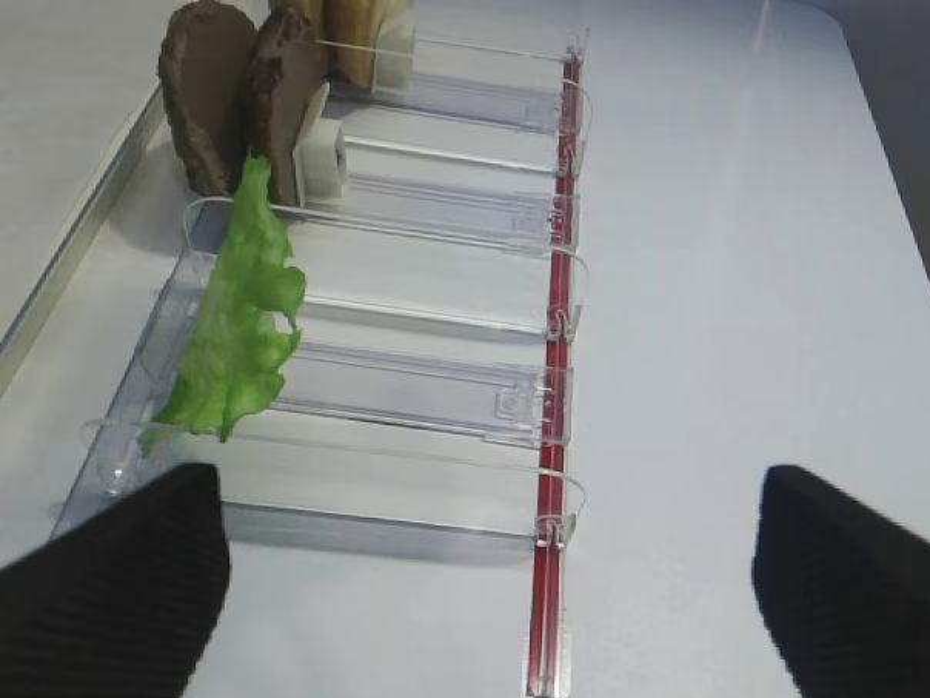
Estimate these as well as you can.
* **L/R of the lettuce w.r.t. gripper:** left
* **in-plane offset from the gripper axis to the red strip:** right 19 millimeters, down 123 millimeters
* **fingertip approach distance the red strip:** 124 millimeters
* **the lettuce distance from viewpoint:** 253 millimeters
